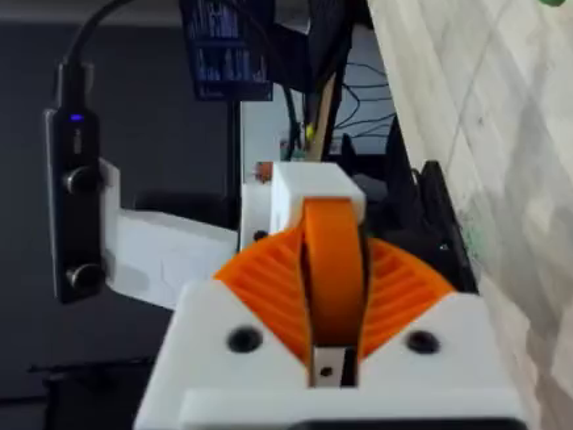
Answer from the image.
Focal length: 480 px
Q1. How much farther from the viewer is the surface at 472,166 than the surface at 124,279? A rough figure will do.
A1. By about 8 cm.

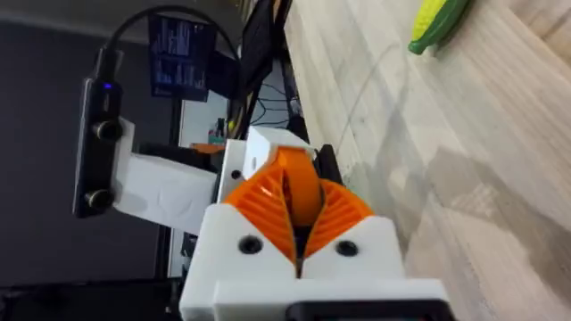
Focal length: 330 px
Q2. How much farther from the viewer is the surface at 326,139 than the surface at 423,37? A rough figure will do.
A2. By about 24 cm.

